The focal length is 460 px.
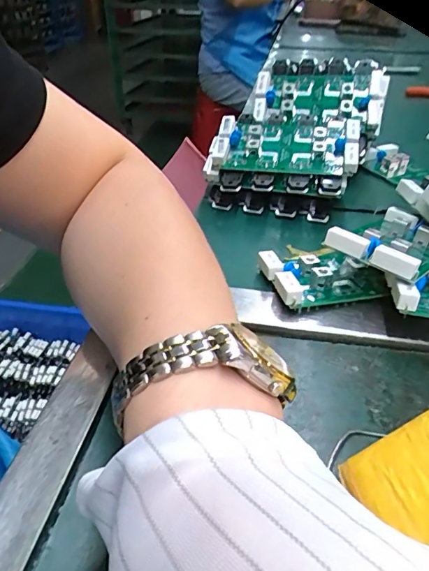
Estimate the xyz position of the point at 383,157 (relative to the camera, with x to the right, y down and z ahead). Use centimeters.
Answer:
(16.7, -12.7, 45.3)

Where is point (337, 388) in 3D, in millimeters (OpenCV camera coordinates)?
(60, 50, 224)

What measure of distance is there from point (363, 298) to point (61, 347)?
99.6 centimetres

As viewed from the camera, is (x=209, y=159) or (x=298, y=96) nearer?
(x=209, y=159)

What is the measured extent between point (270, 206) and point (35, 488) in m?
0.261

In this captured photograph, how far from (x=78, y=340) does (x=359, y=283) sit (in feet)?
3.166

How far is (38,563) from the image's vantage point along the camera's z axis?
160 millimetres

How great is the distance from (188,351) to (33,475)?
87mm

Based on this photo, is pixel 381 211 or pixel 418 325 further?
pixel 381 211

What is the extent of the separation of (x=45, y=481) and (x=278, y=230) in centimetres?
23.5

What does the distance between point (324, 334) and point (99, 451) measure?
0.131 m

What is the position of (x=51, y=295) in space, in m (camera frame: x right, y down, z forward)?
(-0.593, 0.037, 1.666)

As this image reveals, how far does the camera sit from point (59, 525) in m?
0.172

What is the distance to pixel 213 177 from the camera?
1.191ft

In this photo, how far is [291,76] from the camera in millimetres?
423

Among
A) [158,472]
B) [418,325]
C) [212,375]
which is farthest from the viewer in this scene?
[418,325]

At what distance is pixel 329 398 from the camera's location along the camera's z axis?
0.721 feet

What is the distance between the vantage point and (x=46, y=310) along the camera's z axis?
1.160 meters

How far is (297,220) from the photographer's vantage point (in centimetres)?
36.6

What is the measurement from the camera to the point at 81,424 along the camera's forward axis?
0.658 ft

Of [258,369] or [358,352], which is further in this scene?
[358,352]

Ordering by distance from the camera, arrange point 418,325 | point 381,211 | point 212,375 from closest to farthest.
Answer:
point 212,375 → point 418,325 → point 381,211

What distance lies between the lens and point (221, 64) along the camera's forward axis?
169.1cm
